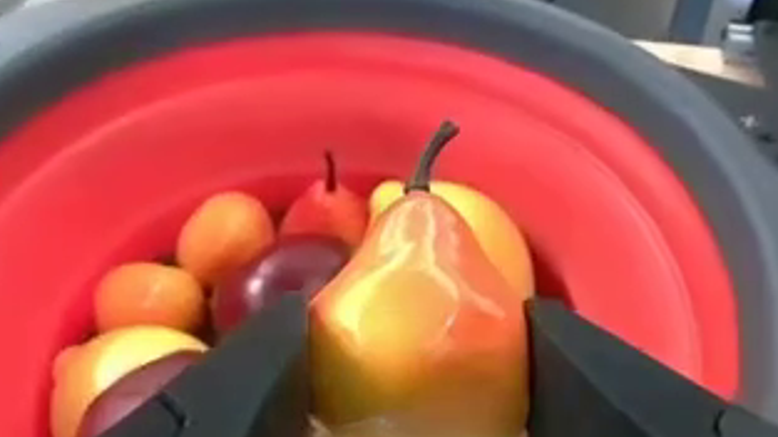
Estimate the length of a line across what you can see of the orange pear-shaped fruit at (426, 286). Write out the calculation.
True span: about 2.4 cm
Opposite edges: (319, 293), (507, 282)
Span in pixels = sqrt((507 - 319)^2 + (293 - 282)^2) = 188 px
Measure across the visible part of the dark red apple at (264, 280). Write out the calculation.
True span: about 3.6 cm
Opposite edges: (212, 303), (347, 245)
Span in pixels = sqrt((347 - 212)^2 + (303 - 245)^2) = 147 px
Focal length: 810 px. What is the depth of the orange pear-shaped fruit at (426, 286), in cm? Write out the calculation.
Distance = focal length * true span / span in pixels = 810 * 2.4 / 188 = 10.3 cm
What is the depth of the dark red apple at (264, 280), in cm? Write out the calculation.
Distance = focal length * true span / span in pixels = 810 * 3.6 / 147 = 19.8 cm
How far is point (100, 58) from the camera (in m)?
0.212
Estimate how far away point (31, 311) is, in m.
0.196
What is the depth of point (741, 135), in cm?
17.4
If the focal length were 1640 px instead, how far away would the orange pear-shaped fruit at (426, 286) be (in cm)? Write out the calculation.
Distance = focal length * true span / span in pixels = 1640 * 2.4 / 188 = 20.9 cm
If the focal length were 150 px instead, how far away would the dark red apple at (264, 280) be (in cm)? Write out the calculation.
Distance = focal length * true span / span in pixels = 150 * 3.6 / 147 = 3.7 cm
